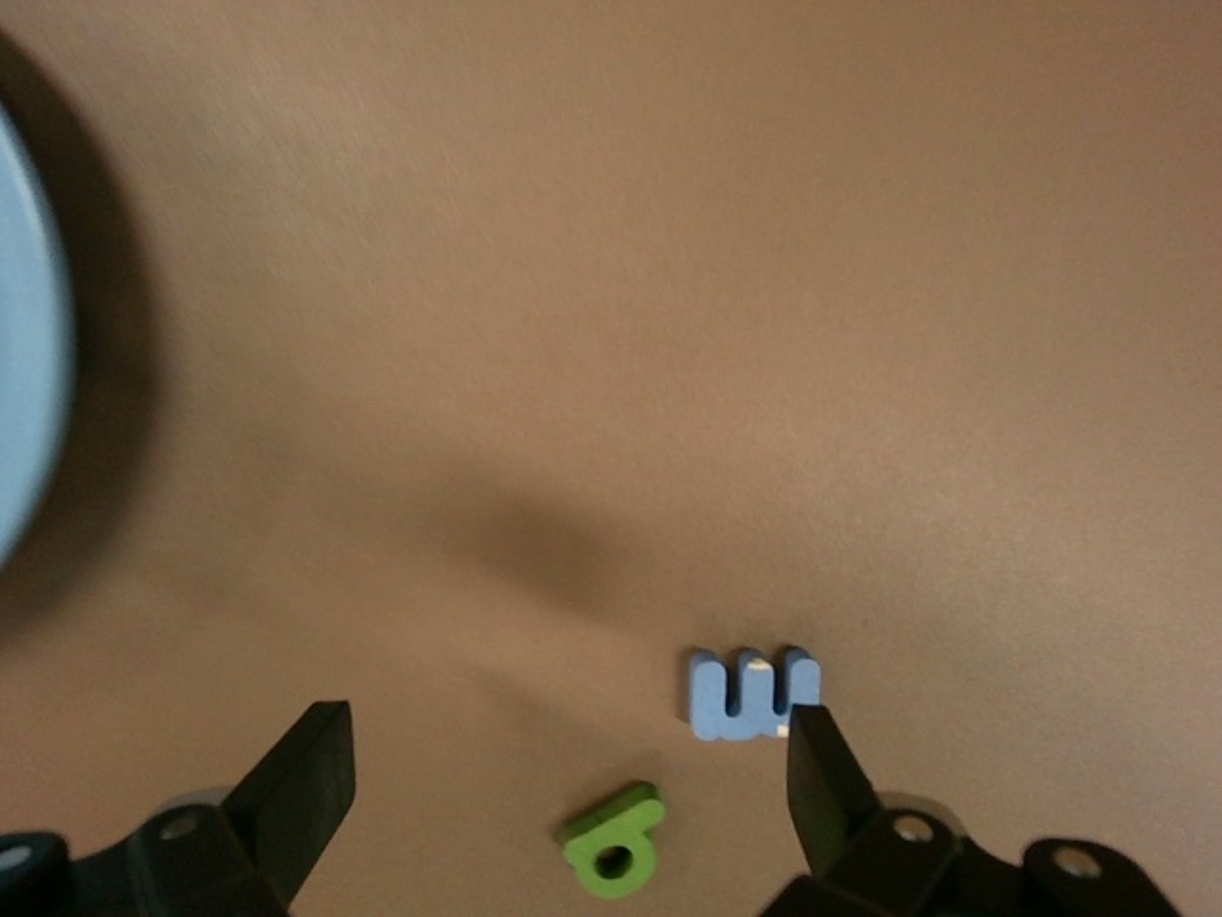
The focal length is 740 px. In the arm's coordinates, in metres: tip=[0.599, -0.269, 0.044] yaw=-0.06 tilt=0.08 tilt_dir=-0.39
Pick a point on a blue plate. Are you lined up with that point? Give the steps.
Blue plate: at (35, 304)
Going straight down, the gripper lands at: (569, 664)
Error right in the image ~ -0.118 m
Error up in the image ~ 0.100 m
Image right, in the arm's axes = (cos(yaw), sin(yaw)) = (cos(-0.06), sin(-0.06)) = (0.998, -0.060)
Image up, in the arm's axes = (-sin(yaw), cos(yaw)) = (0.060, 0.998)
Move = error right * image right + error up * image up = -0.118 * (0.998, -0.060) + 0.100 * (0.060, 0.998) = (-0.112, 0.107) m
Target = tip + move = (0.599, -0.269) + (-0.112, 0.107) = (0.487, -0.162) m
Distance to move = sqrt((-0.112)**2 + 0.107**2) = 0.155 m
Lined up (within 0.02 m)? 0.155 >= 0.02, so no
